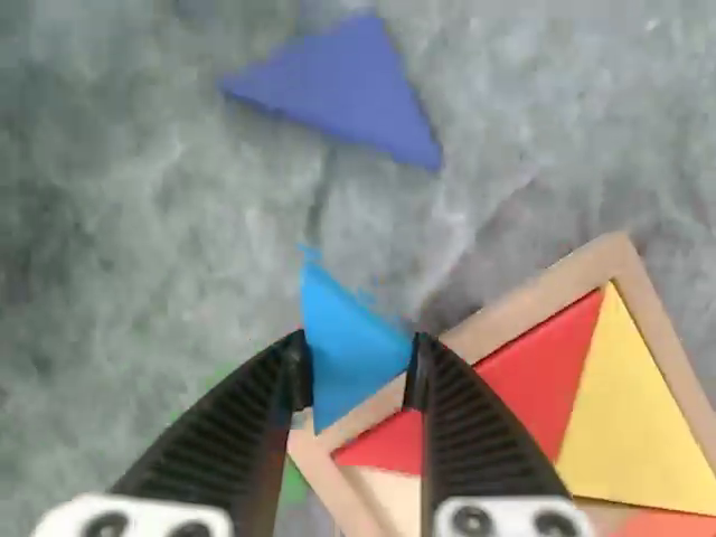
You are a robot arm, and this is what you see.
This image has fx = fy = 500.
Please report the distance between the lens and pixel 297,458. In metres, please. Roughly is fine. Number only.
0.15

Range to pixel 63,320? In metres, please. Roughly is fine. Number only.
0.15

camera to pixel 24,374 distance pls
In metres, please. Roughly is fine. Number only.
0.15

